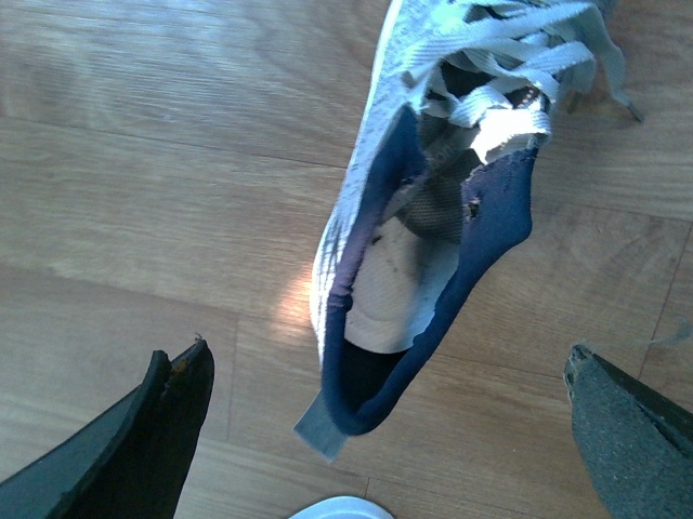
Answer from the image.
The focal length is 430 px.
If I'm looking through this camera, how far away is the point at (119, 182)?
0.288 m.
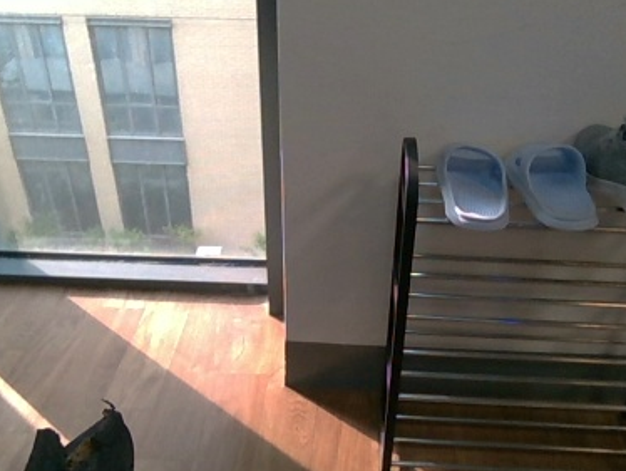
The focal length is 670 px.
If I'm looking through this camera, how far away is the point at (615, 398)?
1.178 m.
